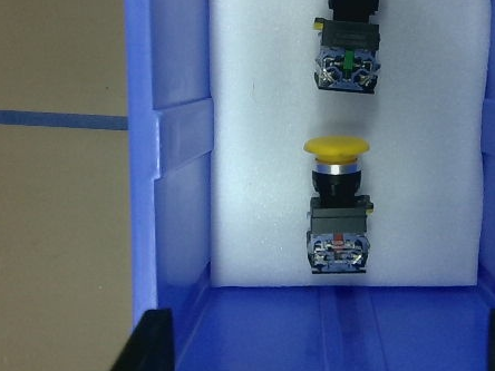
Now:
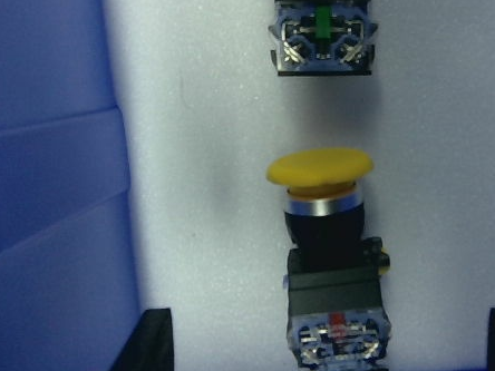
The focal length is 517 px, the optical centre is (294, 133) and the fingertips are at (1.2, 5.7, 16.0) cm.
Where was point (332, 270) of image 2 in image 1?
[338, 208]
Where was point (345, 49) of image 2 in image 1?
[359, 77]
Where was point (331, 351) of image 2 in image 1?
[333, 257]
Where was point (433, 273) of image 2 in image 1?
[399, 221]
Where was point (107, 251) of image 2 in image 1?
[200, 186]
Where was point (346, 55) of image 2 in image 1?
[360, 80]
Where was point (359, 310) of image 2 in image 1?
[352, 233]
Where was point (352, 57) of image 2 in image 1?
[364, 82]
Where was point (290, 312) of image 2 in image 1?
[310, 231]
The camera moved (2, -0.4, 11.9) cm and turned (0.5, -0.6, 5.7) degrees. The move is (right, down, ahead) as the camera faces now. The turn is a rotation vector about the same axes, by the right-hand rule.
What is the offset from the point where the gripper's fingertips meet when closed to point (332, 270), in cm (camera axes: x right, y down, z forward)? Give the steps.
Match in image 1: (338, 208)
Lens distortion: small
With the camera's turn undone = (338, 208) rotated by (-0.5, 0.6, -5.7) degrees = (351, 208)
Disparity in y = 208 - 270 = -62 px
Pixels from centre = 208 - 133 = 75 px
Depth = (focal length · move down - pixels from centre · move ahead) / disparity = (517 · (-0.4) - 75 · 11.9) / (-62) = (-206.8 - 892.5) / (-62) = -1099.3 / (-62) = 17.7 cm
Right of the camera = (x - centre x) · depth / focal length = (332 - 294) · 17.7 / 517 = 1.3 cm
Down from the camera = (y - centre y) · depth / focal length = (270 - 133) · 17.7 / 517 = 4.7 cm
From the fingertips = (right, down, depth) - fingertips = (1.3, 4.7, 17.7) - (1.2, 5.7, 16.0) = (0.1, -1.0, 1.7) cm
Would the fingertips close on that exact spot? no
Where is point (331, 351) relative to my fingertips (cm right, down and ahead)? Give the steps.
Match in image 1: (333, 257)
Lens distortion: small
With the camera's turn undone = (333, 257) rotated by (-0.5, 0.6, -5.7) degrees = (351, 257)
Disparity in y = 257 - 351 = -94 px
Pixels from centre = 257 - 133 = 124 px
Depth = (focal length · move down - pixels from centre · move ahead) / disparity = (517 · (-0.4) - 124 · 11.9) / (-94) = (-206.8 - 1475.6) / (-94) = -1682.4 / (-94) = 17.9 cm
Right of the camera = (x - centre x) · depth / focal length = (331 - 294) · 17.9 / 517 = 1.3 cm
Down from the camera = (y - centre y) · depth / focal length = (351 - 133) · 17.9 / 517 = 7.5 cm
From the fingertips = (right, down, depth) - fingertips = (1.3, 7.5, 17.9) - (1.2, 5.7, 16.0) = (0.1, 1.8, 1.9) cm
Would the fingertips close on that exact spot? no
